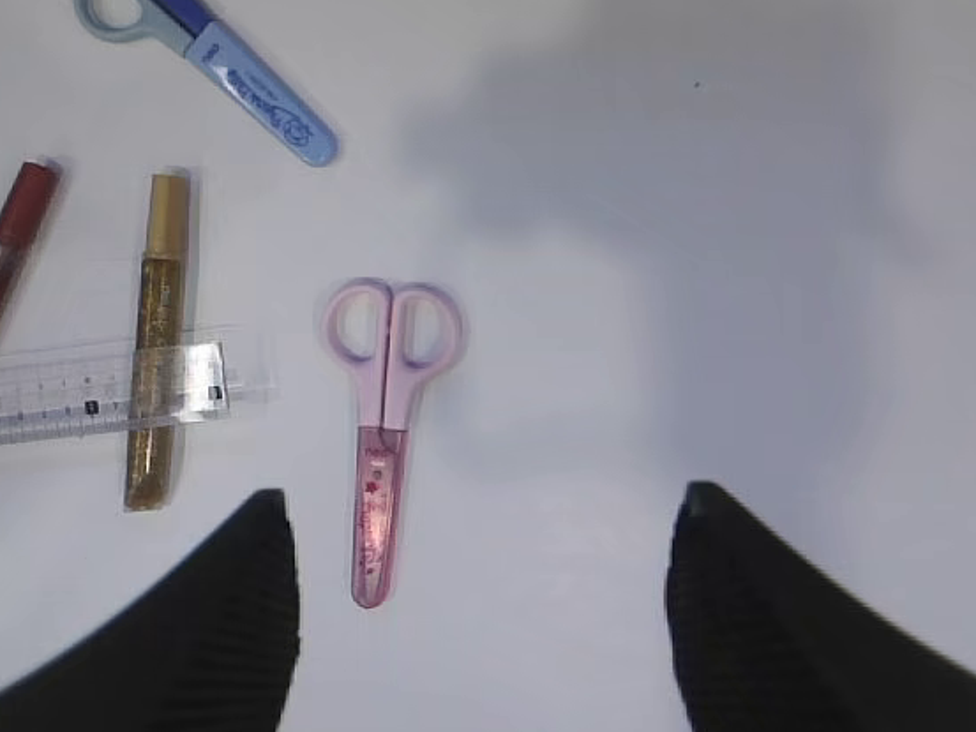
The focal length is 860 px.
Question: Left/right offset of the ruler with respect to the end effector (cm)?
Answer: left: 15.5cm

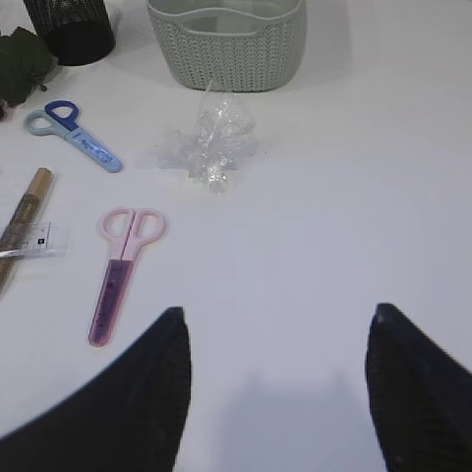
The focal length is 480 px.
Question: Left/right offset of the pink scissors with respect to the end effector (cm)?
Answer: left: 11.8cm

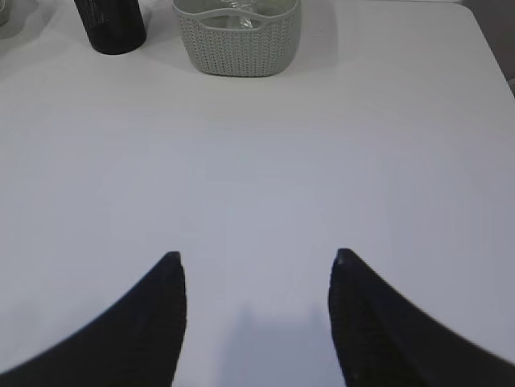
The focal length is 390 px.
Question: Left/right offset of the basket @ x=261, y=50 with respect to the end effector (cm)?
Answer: right: 1.5cm

